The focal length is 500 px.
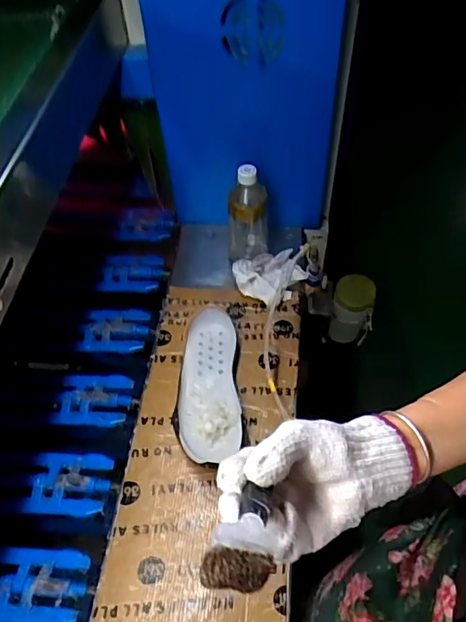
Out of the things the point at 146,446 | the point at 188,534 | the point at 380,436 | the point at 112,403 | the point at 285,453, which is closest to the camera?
the point at 285,453

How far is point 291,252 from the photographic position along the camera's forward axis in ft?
2.87

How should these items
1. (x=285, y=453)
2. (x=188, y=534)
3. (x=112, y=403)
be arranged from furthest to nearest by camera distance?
(x=112, y=403)
(x=188, y=534)
(x=285, y=453)

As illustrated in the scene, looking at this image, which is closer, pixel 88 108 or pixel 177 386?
pixel 177 386

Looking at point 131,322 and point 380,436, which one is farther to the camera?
point 131,322

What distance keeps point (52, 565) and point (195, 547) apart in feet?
0.64

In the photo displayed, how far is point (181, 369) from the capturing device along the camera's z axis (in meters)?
0.75

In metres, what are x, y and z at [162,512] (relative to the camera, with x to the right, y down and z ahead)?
(-0.093, 0.265, 0.631)

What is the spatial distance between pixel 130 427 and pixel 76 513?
264mm

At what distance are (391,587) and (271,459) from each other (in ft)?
0.98

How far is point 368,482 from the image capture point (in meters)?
0.34

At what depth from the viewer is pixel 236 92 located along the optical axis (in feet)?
2.46

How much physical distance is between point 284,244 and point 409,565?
567 mm

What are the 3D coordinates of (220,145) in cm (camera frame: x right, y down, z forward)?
(-2.0, -27.9, 88.8)

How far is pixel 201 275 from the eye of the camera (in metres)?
0.87

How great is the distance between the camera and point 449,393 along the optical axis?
391 mm

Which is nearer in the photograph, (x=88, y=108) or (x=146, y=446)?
(x=146, y=446)

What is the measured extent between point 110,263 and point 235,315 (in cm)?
27.6

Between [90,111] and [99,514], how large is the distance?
635 mm

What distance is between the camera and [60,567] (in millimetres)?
629

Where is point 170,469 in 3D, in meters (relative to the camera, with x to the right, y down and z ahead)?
(-0.086, 0.220, 0.670)

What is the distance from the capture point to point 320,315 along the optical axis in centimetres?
89.5

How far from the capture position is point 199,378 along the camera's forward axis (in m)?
0.74
